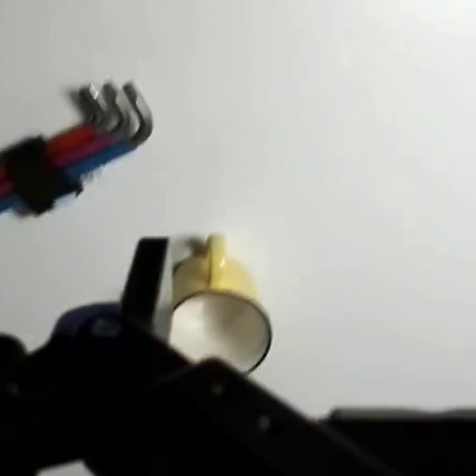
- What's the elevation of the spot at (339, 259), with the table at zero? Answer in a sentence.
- It's 0 millimeters up.
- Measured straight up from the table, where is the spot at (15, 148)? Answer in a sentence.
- Its height is 20 millimeters.
